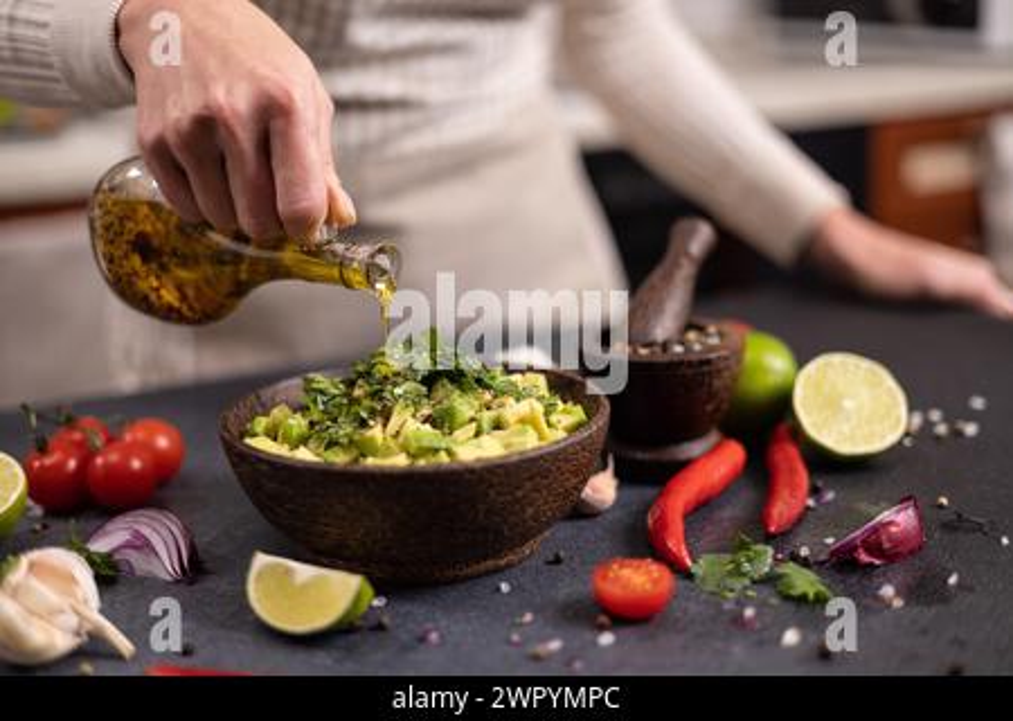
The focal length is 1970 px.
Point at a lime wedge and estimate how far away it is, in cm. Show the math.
Location: (305, 595)
Opposite edges: (246, 586), (368, 604)
Size in pixels = √((368 − 246)² + (604 − 586)²) = 123 px
True size ≈ 5.1 cm
Distance from the camera = focal length × true size ÷ size in pixels = 1970 × 5.1 ÷ 123 = 81.7 cm
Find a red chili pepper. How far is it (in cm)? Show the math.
Location: (692, 499)
Opposite edges: (656, 550), (732, 440)
Size in pixels = √((732 − 656)² + (550 − 440)²) = 134 px
True size ≈ 6.3 cm
Distance from the camera = focal length × true size ÷ size in pixels = 1970 × 6.3 ÷ 134 = 92.6 cm
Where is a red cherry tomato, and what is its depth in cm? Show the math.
Location: (633, 589)
Opposite edges: (593, 584), (674, 589)
Size in pixels = √((674 − 593)² + (589 − 584)²) = 81 px
True size ≈ 3.3 cm
Distance from the camera = focal length × true size ÷ size in pixels = 1970 × 3.3 ÷ 81 = 80.3 cm
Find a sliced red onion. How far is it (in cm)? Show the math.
Location: (147, 544)
Opposite edges: (95, 532), (196, 557)
Size in pixels = √((196 − 95)² + (557 − 532)²) = 104 px
True size ≈ 4.7 cm
Distance from the camera = focal length × true size ÷ size in pixels = 1970 × 4.7 ÷ 104 = 89.0 cm
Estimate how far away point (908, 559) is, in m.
0.87
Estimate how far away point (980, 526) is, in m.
0.90
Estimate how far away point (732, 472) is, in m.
0.96
